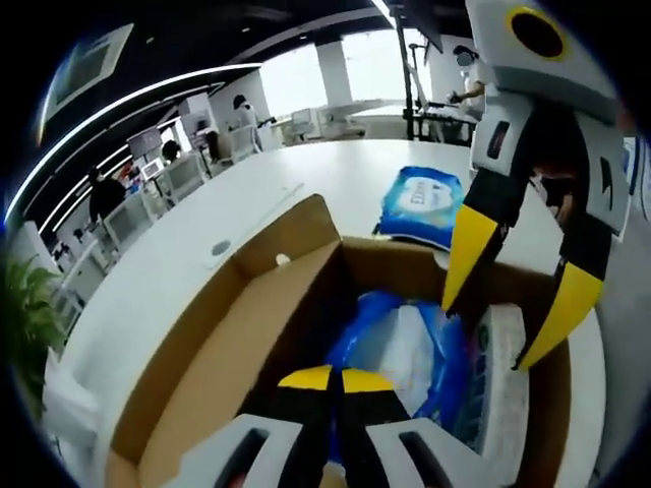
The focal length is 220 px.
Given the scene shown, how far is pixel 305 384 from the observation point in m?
0.077

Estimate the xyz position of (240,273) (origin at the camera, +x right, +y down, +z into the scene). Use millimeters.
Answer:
(-114, 13, 239)

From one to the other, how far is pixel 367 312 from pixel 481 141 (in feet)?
0.401

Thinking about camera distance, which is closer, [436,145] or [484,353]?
[484,353]

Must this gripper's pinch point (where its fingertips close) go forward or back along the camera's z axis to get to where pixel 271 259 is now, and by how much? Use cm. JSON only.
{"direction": "forward", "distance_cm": 8.1}

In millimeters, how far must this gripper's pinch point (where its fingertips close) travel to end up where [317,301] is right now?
29

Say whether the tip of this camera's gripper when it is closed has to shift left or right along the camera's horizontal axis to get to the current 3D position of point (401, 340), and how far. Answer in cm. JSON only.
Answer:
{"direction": "right", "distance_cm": 4.1}

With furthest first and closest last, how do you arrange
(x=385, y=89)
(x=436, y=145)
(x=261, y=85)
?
1. (x=261, y=85)
2. (x=385, y=89)
3. (x=436, y=145)

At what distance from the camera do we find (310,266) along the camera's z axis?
141 mm

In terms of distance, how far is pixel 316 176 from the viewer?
493 mm

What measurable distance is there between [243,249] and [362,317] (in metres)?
0.154

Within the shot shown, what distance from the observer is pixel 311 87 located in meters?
3.691

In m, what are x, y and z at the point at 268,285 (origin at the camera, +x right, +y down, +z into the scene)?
(-0.060, 0.020, 0.181)

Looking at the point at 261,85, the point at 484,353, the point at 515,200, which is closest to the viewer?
the point at 515,200

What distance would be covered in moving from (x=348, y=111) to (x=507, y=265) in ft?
16.461

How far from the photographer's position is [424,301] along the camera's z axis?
5.46 inches

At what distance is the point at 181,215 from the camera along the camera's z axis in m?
0.555

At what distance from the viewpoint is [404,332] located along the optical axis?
0.120m

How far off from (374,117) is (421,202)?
7.055 feet

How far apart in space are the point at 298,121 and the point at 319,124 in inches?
18.80

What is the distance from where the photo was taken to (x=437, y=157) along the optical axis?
19.60 inches

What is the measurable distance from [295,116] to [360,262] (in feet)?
16.004

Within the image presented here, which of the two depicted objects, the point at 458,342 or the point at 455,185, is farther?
the point at 455,185

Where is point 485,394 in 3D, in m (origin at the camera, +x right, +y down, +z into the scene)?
(0.082, 0.072, 0.079)

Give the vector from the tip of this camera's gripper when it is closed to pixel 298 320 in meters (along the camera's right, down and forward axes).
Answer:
(-0.018, -0.019, -0.013)

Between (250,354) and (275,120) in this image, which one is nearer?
(250,354)

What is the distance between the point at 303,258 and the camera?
16.7cm
